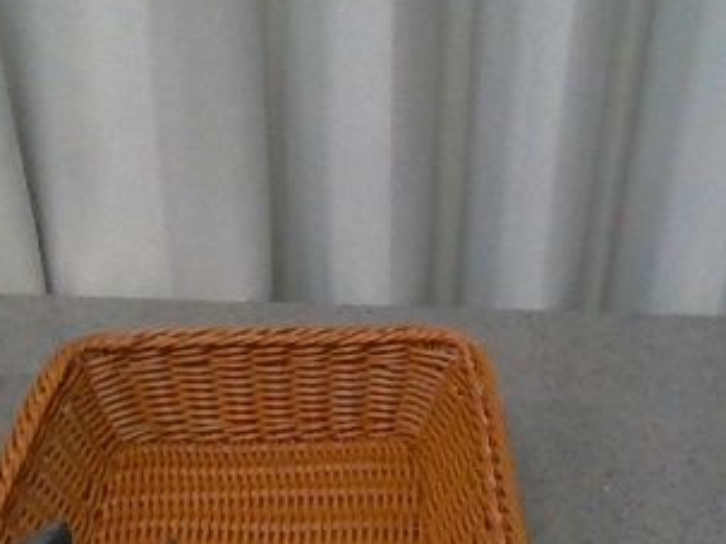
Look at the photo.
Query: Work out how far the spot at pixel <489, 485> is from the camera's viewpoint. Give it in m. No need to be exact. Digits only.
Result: 0.43
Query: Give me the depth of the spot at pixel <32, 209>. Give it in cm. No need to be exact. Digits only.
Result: 71
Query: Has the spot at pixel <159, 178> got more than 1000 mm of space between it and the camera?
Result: No
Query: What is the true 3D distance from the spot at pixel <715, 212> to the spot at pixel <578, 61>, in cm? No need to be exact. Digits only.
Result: 15
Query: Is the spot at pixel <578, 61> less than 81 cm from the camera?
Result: Yes
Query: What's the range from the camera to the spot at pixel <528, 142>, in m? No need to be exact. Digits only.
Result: 0.67
